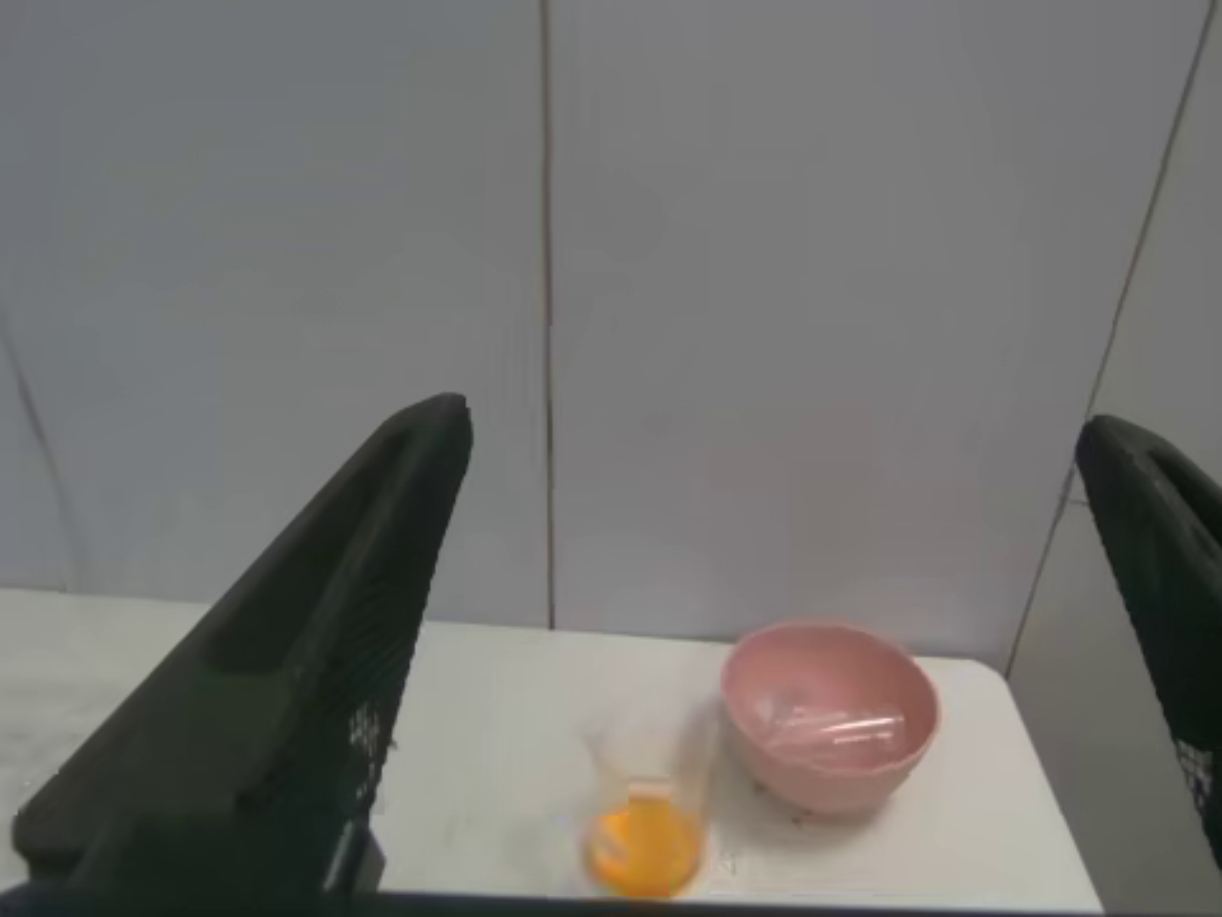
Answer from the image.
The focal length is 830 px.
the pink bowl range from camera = 0.630 m.
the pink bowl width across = 0.145 m.
